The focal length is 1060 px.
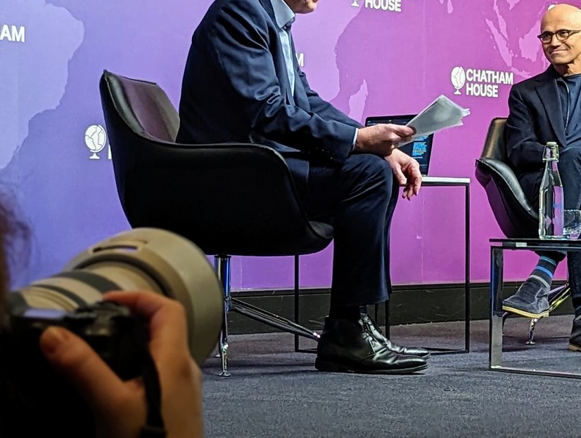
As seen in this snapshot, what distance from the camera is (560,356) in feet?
11.6

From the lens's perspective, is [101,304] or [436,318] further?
[436,318]

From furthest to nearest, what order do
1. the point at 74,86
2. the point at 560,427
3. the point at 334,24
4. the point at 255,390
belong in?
the point at 334,24
the point at 74,86
the point at 255,390
the point at 560,427

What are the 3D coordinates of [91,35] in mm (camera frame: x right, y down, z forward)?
(-715, -660, 3836)

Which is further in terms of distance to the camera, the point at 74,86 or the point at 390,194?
the point at 74,86

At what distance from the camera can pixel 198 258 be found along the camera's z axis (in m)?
0.74

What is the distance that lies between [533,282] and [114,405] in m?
3.13

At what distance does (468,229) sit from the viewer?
3.86 m

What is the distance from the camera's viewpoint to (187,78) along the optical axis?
121 inches

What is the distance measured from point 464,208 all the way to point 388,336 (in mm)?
1291

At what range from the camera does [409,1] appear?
4770 mm

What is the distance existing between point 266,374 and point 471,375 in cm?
59

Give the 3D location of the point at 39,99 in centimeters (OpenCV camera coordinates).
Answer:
(-87, -42, 372)

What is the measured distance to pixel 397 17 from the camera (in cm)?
473

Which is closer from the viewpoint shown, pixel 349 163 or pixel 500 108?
pixel 349 163

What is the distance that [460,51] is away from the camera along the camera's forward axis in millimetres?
4970

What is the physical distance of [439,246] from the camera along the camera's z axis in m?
4.91

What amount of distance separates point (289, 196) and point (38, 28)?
1.40 m

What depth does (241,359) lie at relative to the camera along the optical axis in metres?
3.44

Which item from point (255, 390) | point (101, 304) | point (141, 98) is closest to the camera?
point (101, 304)

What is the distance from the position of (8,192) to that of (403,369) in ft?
8.27

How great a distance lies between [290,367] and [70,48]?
1.43 meters

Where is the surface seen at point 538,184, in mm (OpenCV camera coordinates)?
(914, -125, 3891)
